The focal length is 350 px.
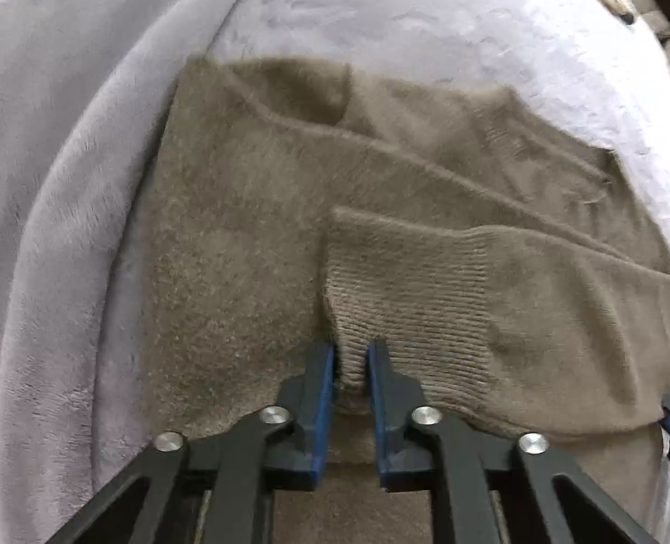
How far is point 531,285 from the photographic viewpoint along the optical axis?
148mm

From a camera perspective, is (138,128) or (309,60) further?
(309,60)

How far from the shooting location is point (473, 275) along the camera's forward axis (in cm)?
13.8

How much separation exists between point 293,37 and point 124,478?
0.221m

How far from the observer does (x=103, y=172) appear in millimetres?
111

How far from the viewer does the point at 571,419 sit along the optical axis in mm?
139

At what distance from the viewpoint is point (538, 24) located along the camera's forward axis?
0.249 meters

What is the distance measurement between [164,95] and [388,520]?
0.213 metres

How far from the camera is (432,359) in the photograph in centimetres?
12.7

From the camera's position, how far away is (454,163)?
0.162 metres

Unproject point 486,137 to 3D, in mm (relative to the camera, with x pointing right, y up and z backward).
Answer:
(86, 76, -172)

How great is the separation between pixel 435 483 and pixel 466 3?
1.118 ft

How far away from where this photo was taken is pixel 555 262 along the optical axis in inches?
6.04

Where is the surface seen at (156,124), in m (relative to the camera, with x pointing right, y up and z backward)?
(-0.079, 0.063, -0.126)

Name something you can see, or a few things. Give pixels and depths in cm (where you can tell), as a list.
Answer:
- pale lilac bed cover [42,157]
- taupe knit sweater [249,225]: 13.1 cm

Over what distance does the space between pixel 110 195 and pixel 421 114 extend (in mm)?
154

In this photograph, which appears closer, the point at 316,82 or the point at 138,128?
the point at 138,128

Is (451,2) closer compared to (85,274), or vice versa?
(85,274)
